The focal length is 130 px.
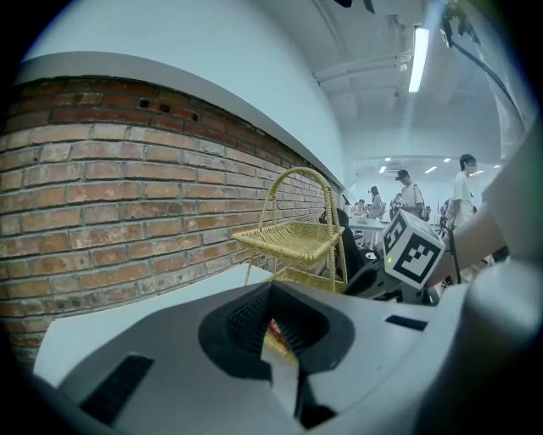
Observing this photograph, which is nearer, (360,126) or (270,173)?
(270,173)

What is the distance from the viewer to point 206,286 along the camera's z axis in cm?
40.0

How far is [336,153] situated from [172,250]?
7.555ft

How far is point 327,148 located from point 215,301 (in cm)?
169.5

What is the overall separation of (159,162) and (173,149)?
6.8cm

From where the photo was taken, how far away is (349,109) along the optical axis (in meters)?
1.95

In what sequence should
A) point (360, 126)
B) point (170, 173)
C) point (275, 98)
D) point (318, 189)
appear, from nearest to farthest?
point (170, 173) < point (275, 98) < point (318, 189) < point (360, 126)

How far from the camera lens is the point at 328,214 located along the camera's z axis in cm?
19.3

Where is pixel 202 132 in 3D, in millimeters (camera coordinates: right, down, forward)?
(-263, -332, 408)

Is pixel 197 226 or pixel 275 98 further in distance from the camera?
pixel 275 98

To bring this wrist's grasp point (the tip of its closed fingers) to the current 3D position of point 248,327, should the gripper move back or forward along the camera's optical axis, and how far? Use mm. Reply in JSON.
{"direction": "back", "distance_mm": 39}

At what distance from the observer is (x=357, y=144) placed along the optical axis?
238.3cm

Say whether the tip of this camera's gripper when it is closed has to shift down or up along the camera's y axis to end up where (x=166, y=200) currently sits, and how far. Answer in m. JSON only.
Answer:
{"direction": "up", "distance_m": 0.110}

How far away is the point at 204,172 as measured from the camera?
1.428ft

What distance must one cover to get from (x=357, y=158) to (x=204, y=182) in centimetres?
329.7

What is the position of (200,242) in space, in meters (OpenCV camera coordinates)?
(-0.259, 0.088, 0.438)

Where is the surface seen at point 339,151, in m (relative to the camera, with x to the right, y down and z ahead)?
(1.300, -1.262, 2.081)

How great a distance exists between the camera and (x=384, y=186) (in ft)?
8.64

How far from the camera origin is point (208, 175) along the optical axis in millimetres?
450

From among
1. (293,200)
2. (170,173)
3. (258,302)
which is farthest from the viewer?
(293,200)

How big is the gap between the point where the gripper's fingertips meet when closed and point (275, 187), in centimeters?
21.4

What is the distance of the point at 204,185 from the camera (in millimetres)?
440

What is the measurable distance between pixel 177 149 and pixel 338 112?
10.751 ft

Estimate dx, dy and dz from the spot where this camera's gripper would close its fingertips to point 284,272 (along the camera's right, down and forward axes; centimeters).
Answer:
(4.1, 13.3, 31.5)

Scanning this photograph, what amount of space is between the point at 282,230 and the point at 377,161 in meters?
3.78

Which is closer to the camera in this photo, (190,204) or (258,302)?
(258,302)

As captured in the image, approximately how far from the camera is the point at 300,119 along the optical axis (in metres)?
0.75
